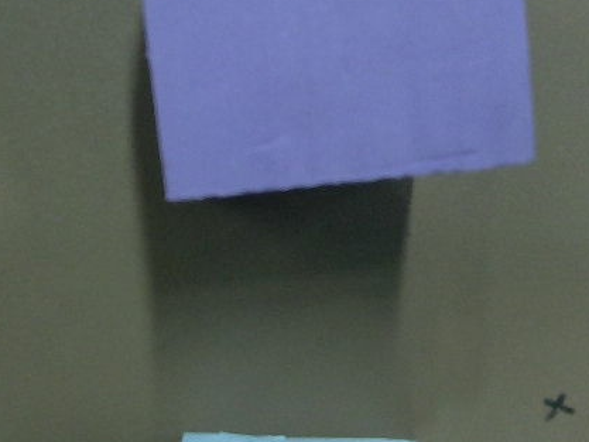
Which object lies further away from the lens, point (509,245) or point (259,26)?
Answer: Point (509,245).
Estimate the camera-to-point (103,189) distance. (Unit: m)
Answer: 0.157 m.
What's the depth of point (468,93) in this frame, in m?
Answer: 0.106 m.
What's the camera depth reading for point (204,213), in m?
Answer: 0.161 m.
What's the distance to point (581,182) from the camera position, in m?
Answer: 0.174 m.
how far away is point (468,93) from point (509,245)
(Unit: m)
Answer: 0.077 m.
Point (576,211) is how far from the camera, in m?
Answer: 0.174 m.
